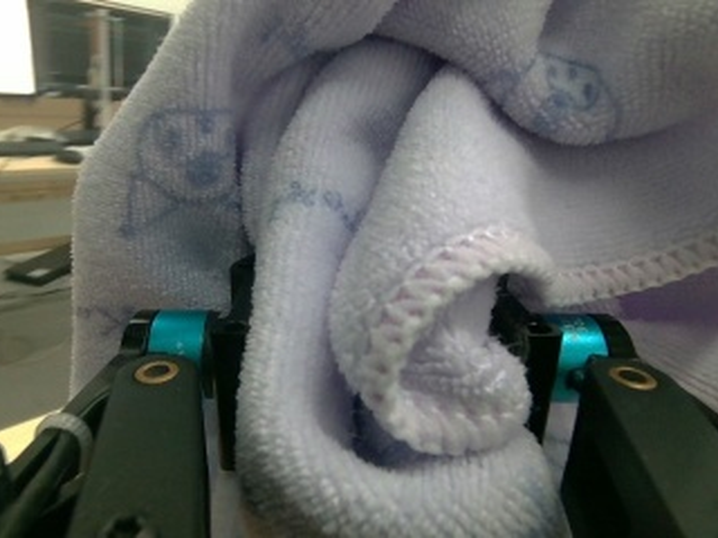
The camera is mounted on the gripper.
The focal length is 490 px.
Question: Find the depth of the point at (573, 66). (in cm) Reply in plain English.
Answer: The z-distance from the camera to the point at (573, 66) is 8.7 cm.

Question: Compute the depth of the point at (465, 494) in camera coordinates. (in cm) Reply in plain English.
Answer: Seen from the camera, the point at (465, 494) lies at a depth of 6.7 cm.

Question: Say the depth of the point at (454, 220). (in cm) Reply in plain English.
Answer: By my estimate, the point at (454, 220) is 7.1 cm from the camera.

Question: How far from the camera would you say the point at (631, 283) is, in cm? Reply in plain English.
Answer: The photo places the point at (631, 283) at a depth of 8.8 cm.

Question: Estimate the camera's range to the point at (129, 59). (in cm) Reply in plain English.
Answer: Relative to the camera, the point at (129, 59) sits at a depth of 152.9 cm.

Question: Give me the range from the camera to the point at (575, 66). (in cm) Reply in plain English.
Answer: The distance between the camera and the point at (575, 66) comes out to 8.7 cm.

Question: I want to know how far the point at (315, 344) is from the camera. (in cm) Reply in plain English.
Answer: Relative to the camera, the point at (315, 344) sits at a depth of 7.3 cm.

